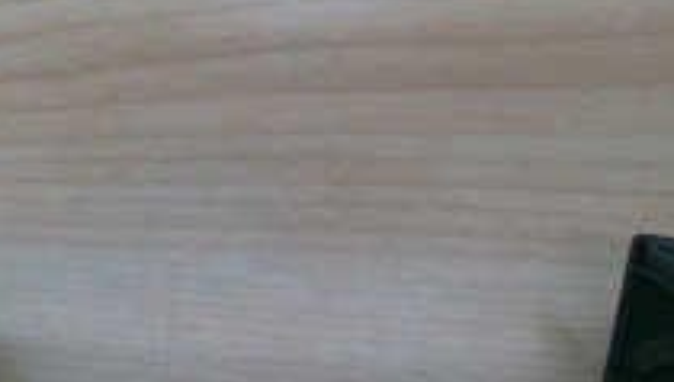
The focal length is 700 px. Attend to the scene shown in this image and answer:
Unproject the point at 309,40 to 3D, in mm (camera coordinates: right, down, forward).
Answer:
(-5, -27, 128)

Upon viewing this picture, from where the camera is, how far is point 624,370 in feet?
0.313

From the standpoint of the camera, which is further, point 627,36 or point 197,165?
point 627,36

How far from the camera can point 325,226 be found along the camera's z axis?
0.111 meters

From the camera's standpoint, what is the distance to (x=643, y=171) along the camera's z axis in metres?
0.123

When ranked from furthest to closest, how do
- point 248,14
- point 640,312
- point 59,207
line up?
point 248,14
point 59,207
point 640,312

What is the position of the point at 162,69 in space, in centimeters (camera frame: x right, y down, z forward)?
(-3.1, -2.2, 12.1)

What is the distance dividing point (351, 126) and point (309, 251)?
0.079 ft

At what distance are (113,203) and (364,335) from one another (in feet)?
0.144

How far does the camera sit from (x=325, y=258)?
108 mm

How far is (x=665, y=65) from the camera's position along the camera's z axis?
134mm

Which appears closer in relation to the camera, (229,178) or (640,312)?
(640,312)

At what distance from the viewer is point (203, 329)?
0.328 ft

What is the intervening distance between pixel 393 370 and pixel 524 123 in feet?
0.161

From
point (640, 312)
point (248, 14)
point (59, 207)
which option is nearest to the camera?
point (640, 312)

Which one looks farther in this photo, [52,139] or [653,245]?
[52,139]

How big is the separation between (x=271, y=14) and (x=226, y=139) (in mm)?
28

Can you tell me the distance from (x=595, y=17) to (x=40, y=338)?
0.112 metres

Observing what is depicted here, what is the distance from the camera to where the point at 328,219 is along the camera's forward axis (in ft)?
0.365

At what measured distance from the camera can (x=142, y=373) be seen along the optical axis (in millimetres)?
96

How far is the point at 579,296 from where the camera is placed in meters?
0.111

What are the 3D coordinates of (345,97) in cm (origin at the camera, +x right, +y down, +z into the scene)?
(0.1, -1.6, 12.3)
